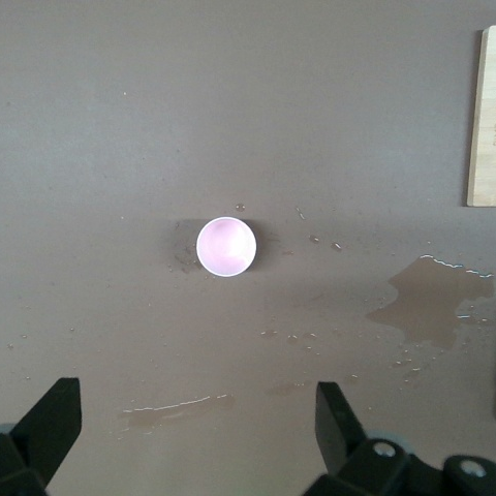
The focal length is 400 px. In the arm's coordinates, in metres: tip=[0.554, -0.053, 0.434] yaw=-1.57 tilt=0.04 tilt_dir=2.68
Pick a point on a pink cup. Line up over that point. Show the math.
Pink cup: pixel (226, 242)
Going straight down, the gripper lands at: (222, 262)
Error right in the image ~ 0.006 m
Error up in the image ~ 0.026 m
Image right, in the arm's axes = (cos(yaw), sin(yaw)) = (cos(-1.57), sin(-1.57)) = (0.001, -1.000)
Image up, in the arm's axes = (-sin(yaw), cos(yaw)) = (1.000, 0.001)
Move = error right * image right + error up * image up = 0.006 * (0.001, -1.000) + 0.026 * (1.000, 0.001) = (0.026, -0.006) m
Target = tip + move = (0.554, -0.053) + (0.026, -0.006) = (0.580, -0.059) m
Distance to move = sqrt(0.026**2 + (-0.006)**2) = 0.027 m
Lined up before the move (within 0.02 m)? 0.027 >= 0.02, so no
